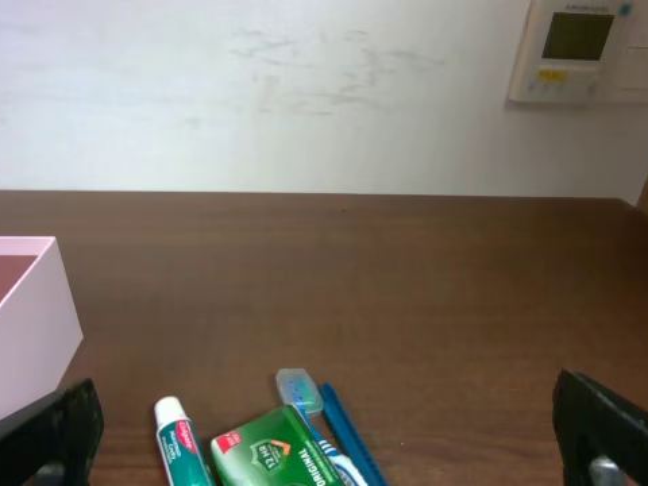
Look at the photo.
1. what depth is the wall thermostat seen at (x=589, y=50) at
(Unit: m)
0.570
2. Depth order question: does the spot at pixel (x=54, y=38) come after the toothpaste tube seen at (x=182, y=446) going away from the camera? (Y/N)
Y
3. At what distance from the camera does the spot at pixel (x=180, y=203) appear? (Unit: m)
0.582
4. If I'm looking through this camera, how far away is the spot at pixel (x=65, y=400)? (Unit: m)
0.081
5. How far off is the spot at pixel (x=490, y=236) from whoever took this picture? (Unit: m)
0.555
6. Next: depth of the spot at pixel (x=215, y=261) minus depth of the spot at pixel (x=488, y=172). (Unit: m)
-0.192
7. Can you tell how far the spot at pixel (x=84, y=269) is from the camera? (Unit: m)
0.432
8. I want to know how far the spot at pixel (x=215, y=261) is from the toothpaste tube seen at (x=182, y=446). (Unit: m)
0.239
